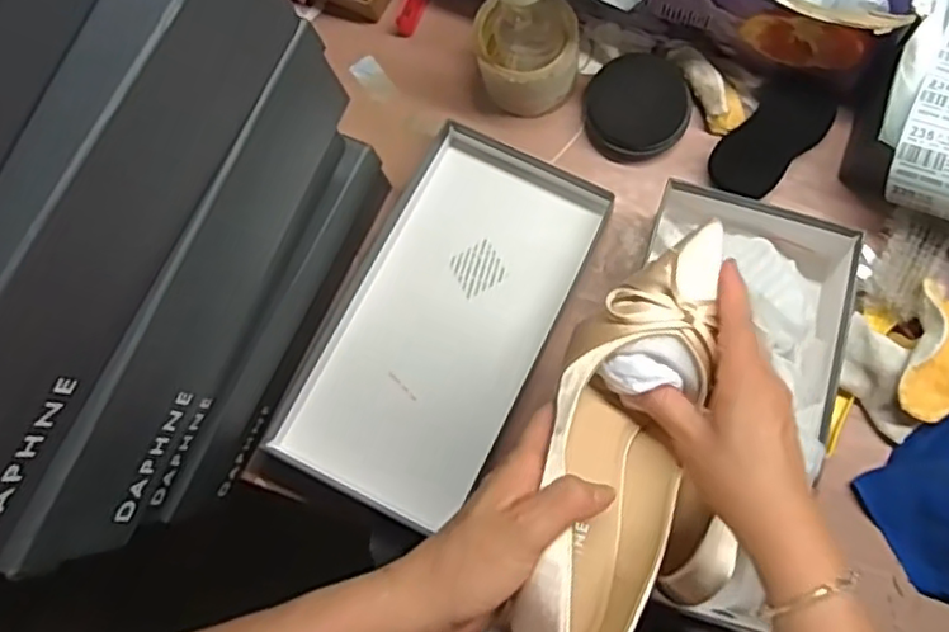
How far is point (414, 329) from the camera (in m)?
0.649
